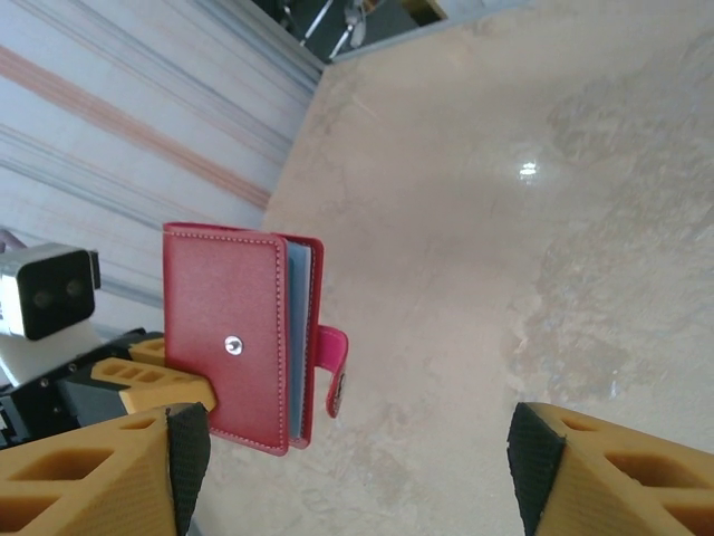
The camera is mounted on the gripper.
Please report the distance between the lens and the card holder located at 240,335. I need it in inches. about 7.8 in
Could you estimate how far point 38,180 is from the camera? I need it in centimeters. about 58.4 cm
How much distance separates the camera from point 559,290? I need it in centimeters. about 33.9 cm
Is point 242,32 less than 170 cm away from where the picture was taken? yes
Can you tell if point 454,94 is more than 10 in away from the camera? yes
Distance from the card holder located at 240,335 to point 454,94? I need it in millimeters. about 414 mm
